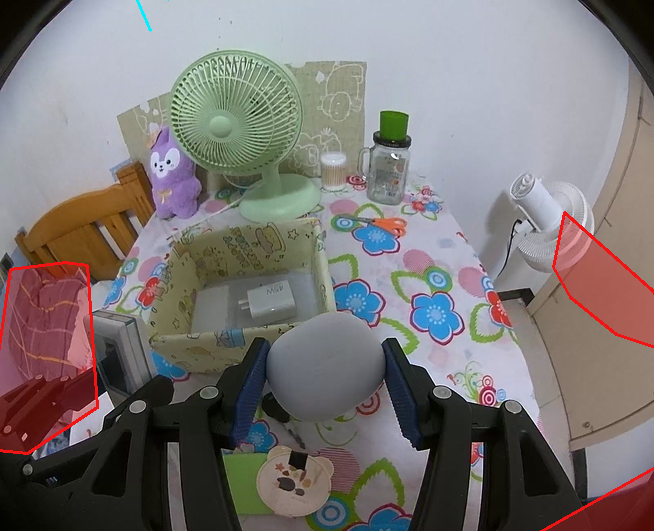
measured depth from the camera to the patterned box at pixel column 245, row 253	326 mm
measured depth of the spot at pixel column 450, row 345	289 mm
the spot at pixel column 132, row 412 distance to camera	56 mm
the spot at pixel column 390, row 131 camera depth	375 mm
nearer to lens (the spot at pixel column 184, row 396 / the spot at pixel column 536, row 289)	the spot at pixel column 184, row 396
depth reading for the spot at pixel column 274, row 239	317 mm
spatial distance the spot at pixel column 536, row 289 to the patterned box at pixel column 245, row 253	1532 mm
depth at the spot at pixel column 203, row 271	338 mm
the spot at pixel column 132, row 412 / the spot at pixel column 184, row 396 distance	253 mm
